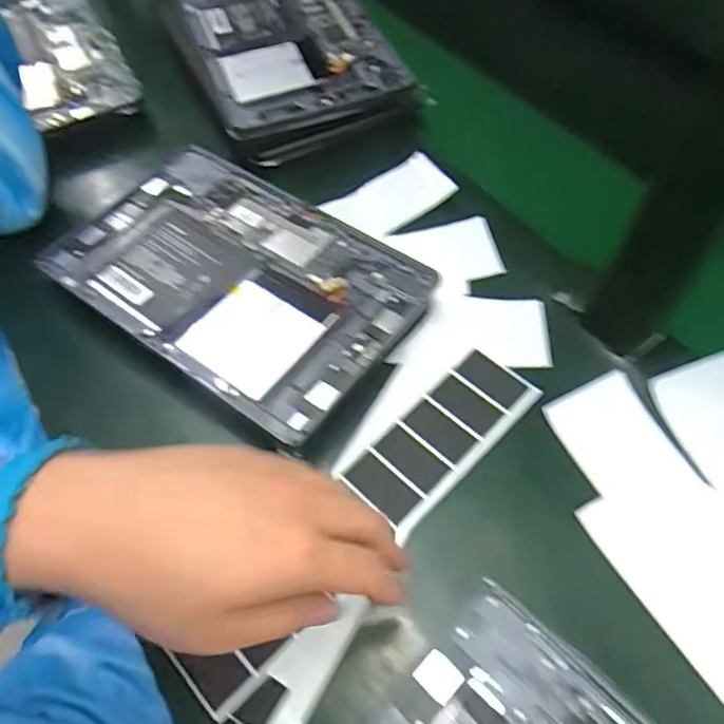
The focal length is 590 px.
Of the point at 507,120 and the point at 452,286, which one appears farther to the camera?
the point at 507,120

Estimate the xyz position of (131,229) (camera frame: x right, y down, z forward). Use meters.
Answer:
(-0.181, -0.104, 0.462)

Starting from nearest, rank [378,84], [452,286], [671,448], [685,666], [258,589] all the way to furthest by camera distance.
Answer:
[258,589] < [685,666] < [671,448] < [452,286] < [378,84]

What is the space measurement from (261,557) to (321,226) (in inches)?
11.56

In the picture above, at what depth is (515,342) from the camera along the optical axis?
0.420m

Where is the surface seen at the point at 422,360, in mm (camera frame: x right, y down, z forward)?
(42, -1, 410)

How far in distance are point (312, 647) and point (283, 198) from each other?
0.329 metres

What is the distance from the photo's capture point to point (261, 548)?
0.723 feet

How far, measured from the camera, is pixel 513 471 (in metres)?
0.361

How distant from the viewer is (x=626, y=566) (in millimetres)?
337

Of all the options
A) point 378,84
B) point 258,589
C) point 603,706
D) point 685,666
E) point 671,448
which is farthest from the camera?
point 378,84

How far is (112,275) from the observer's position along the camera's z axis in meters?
0.437

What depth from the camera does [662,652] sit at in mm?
325

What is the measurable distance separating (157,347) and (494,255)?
10.23 inches

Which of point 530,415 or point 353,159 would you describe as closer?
point 530,415

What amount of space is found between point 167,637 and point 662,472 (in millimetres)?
292

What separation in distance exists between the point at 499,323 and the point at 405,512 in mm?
159

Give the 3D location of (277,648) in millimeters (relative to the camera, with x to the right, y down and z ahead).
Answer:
(-45, 152, 313)

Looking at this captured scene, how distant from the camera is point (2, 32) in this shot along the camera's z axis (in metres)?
0.452

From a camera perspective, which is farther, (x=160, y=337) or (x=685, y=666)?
(x=160, y=337)

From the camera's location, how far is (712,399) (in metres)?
0.375

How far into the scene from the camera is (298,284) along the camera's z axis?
425mm

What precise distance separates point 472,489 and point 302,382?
125mm
